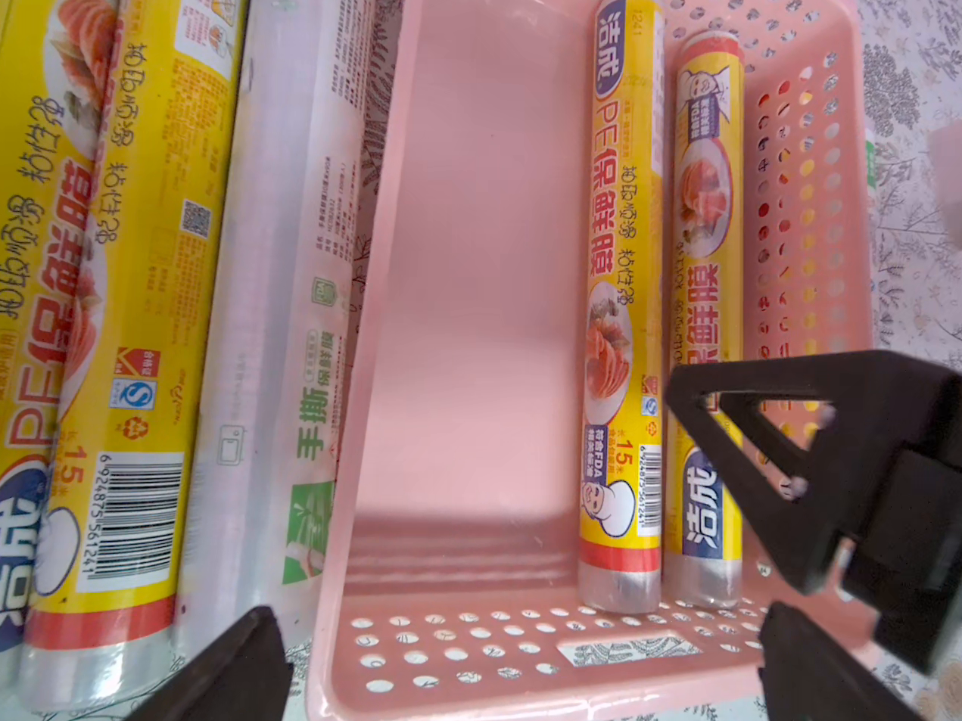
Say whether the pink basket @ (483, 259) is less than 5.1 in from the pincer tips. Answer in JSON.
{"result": false}
